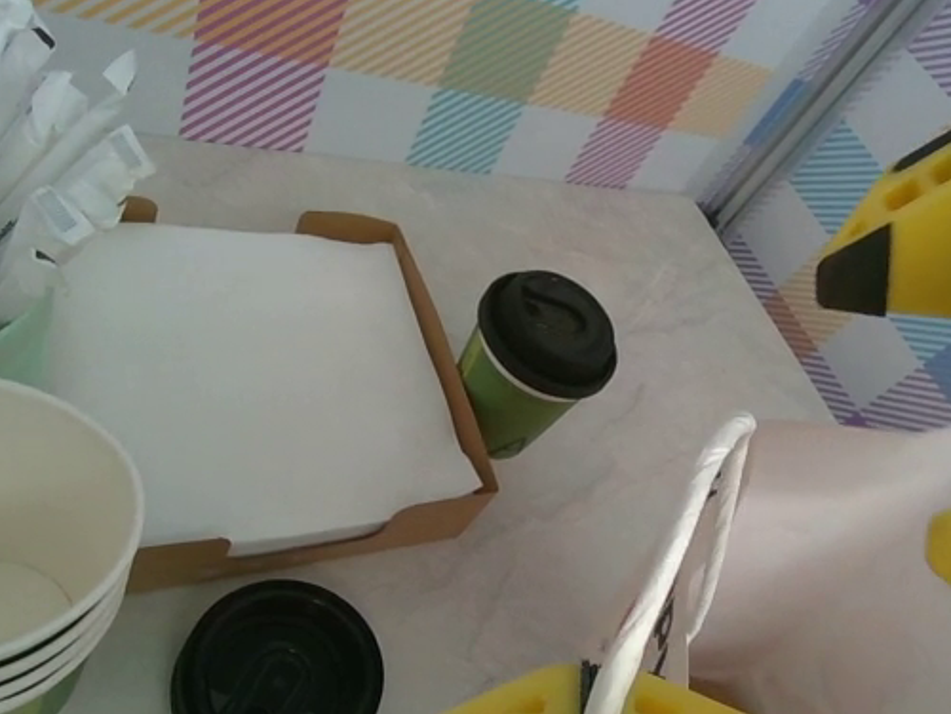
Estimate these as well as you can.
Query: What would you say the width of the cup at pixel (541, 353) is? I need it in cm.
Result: 9.5cm or so.
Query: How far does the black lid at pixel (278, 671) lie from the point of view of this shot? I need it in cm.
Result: I'd estimate 34.7cm.
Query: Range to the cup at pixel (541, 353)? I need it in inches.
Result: Looks like 16.2in.
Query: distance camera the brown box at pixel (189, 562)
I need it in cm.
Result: Approximately 34.2cm.
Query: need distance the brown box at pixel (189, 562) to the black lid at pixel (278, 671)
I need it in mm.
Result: 65mm or so.
